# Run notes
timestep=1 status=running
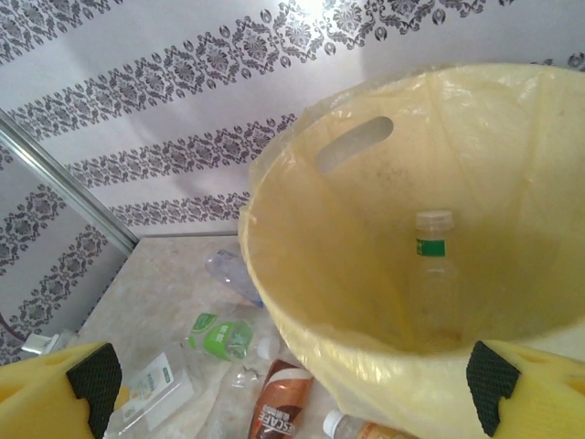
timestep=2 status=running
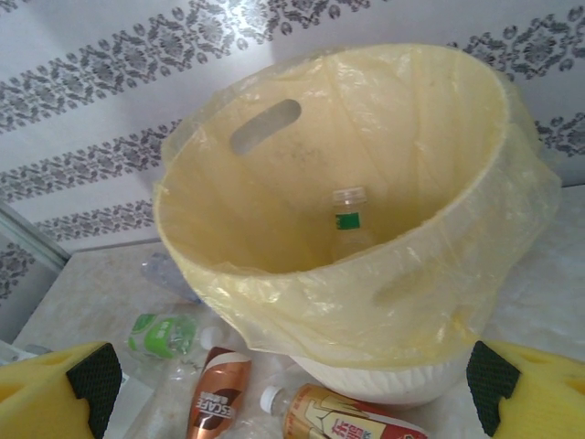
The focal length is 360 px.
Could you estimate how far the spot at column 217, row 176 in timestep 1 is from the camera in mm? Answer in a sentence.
The spot at column 217, row 176 in timestep 1 sits about 654 mm away.
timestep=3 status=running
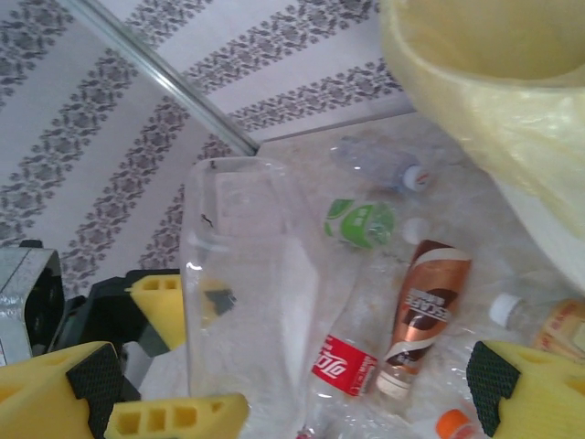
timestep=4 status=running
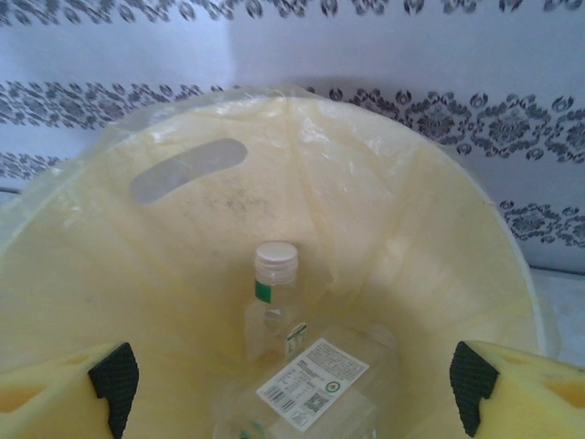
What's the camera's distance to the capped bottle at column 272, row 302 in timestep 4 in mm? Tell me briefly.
Approximately 342 mm.
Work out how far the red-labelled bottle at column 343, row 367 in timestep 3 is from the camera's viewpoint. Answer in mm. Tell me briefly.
Around 377 mm.
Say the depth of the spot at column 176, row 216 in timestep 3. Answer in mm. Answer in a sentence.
It's roughly 812 mm from the lens.
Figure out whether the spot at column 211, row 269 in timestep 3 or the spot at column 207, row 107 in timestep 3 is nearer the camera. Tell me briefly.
The spot at column 211, row 269 in timestep 3, I think.
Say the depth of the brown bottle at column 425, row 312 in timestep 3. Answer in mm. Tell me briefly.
Estimated at 354 mm.
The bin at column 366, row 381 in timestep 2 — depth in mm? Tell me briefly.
Close to 307 mm.
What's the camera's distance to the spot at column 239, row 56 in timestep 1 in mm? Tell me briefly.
457 mm, roughly.
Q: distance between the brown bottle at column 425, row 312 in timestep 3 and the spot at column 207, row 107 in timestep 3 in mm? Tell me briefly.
Best guess: 676 mm.
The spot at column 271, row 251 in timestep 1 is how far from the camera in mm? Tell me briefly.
Depth: 270 mm.
